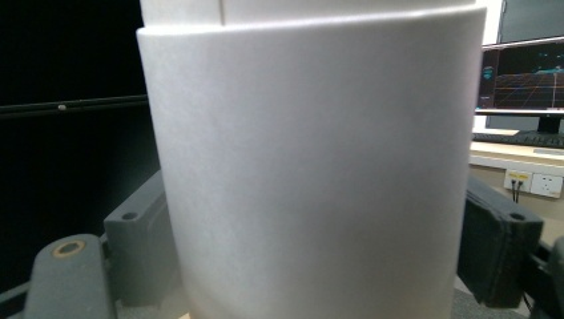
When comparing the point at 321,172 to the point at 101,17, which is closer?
the point at 321,172

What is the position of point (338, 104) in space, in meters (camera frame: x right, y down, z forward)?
(0.009, -0.008, 0.045)

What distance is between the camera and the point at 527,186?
3.869ft

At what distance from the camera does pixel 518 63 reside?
1469 mm

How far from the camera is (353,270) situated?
5.4 cm

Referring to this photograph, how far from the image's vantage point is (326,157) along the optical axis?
0.047 meters

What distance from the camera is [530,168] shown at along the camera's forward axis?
3.814 ft

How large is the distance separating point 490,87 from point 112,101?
1.838 meters

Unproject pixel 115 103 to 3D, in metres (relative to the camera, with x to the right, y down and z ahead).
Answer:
(-0.633, -0.214, 1.094)

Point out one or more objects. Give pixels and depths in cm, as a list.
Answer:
- white cup [313, 165]: 4.7 cm
- monitor [526, 83]: 145.0 cm

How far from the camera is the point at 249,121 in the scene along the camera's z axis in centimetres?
4.7

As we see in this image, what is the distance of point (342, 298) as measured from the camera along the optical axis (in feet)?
0.181

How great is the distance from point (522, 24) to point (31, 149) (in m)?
4.524

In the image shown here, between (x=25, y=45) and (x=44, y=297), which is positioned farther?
(x=25, y=45)

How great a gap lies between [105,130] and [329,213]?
1.246 m

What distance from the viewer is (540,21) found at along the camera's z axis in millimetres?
3172

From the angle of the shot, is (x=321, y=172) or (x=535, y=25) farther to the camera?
(x=535, y=25)

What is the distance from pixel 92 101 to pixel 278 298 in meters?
1.222
